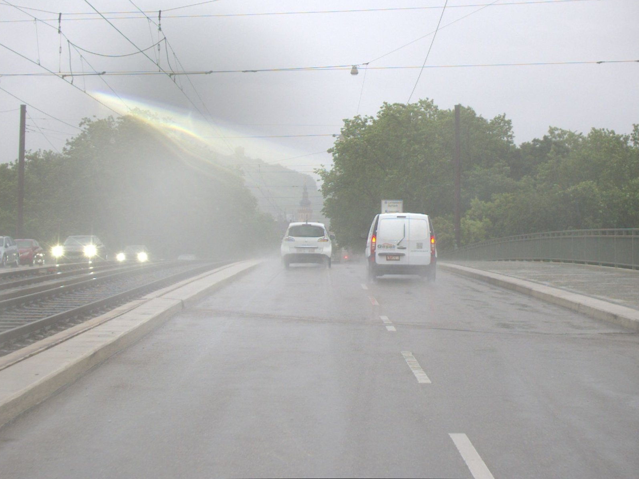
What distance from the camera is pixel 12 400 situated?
10.3 meters

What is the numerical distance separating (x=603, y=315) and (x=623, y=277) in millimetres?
21185

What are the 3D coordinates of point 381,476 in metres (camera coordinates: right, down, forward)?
(0.37, 1.42, 8.25)

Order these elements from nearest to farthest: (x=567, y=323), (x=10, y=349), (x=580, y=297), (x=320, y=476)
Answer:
(x=320, y=476) → (x=10, y=349) → (x=567, y=323) → (x=580, y=297)

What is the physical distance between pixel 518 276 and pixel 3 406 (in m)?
25.9

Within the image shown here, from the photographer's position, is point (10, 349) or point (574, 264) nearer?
point (10, 349)

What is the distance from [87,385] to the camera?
12608 mm

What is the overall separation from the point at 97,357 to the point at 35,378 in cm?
201

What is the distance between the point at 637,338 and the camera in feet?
59.0

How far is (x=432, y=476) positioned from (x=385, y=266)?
2568 centimetres

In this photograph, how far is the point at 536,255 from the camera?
6082 centimetres

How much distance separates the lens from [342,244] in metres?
48.0

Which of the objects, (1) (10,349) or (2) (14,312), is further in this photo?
(2) (14,312)

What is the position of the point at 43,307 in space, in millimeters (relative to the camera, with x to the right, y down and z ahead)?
(-4674, 1154, 23219)

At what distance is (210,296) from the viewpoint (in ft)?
82.0

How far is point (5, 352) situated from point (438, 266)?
20178 millimetres

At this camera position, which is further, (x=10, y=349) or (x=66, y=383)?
(x=10, y=349)

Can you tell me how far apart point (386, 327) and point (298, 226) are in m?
28.5

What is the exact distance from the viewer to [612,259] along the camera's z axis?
144ft

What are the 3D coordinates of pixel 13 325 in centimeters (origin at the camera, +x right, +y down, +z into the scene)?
(-433, 121, 1943)

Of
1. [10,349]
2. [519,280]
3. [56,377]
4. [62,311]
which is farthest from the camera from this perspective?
[519,280]

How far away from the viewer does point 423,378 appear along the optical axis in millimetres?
13199

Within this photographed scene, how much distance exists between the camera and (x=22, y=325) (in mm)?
19497
